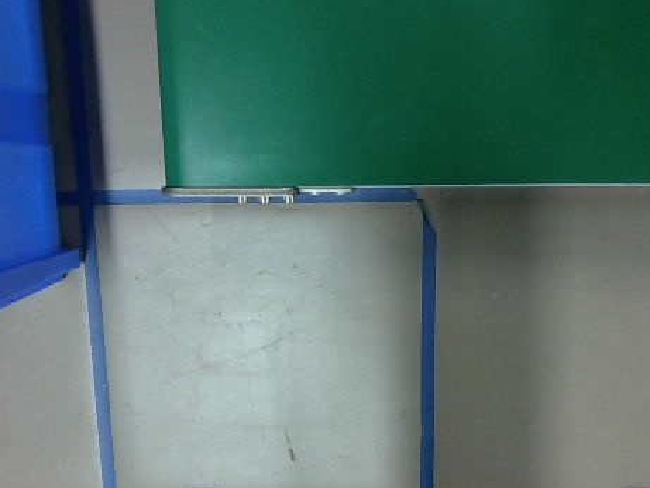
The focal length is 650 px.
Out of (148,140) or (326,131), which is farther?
(148,140)

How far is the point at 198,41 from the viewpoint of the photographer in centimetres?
37.9

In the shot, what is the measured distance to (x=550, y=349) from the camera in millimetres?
466

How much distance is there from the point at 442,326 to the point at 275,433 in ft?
0.490

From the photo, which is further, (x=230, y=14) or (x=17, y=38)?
(x=17, y=38)

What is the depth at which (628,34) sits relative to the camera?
1.188 feet

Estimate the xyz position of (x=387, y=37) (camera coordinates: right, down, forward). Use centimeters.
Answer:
(3.5, -11.7, 37.2)

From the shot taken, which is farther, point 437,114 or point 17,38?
point 17,38

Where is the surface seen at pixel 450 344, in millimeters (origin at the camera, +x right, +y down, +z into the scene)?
(92, 74, 471)

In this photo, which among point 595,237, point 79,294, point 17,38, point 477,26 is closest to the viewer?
point 477,26

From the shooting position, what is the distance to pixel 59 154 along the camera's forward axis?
466 mm

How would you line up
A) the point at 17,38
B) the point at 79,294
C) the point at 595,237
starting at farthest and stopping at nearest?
1. the point at 79,294
2. the point at 595,237
3. the point at 17,38

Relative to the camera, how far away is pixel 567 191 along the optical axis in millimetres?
446

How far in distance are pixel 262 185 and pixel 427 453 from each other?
9.64 inches

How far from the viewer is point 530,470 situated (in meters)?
0.483

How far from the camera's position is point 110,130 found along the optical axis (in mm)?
462

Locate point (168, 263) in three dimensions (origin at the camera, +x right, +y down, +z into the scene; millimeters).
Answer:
(-111, 14, 475)

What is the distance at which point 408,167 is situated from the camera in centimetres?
38.0

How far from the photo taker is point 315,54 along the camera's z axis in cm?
37.6

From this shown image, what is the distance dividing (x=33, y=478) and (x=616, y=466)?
0.446 m

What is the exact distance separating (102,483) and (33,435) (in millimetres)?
63

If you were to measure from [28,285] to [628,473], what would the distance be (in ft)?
1.450

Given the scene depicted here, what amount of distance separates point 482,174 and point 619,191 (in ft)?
0.432
